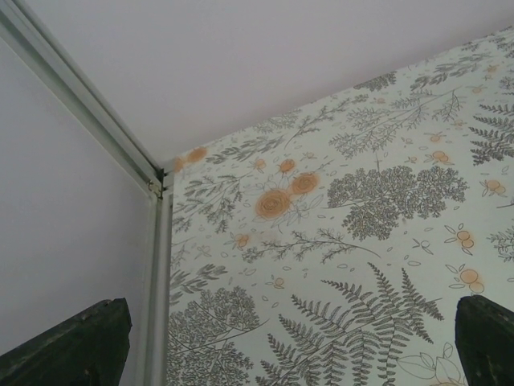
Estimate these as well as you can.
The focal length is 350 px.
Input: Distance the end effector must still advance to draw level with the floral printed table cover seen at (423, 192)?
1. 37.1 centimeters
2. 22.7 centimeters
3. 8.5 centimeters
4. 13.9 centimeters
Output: 2.
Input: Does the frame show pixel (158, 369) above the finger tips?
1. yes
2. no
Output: 2.
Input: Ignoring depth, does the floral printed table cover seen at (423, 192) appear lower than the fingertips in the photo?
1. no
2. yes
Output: 1.
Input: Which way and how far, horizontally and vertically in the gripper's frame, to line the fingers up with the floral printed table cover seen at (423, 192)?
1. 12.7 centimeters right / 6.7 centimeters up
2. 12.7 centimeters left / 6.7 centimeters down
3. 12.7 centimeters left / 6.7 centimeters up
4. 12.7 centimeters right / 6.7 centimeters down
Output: 4.
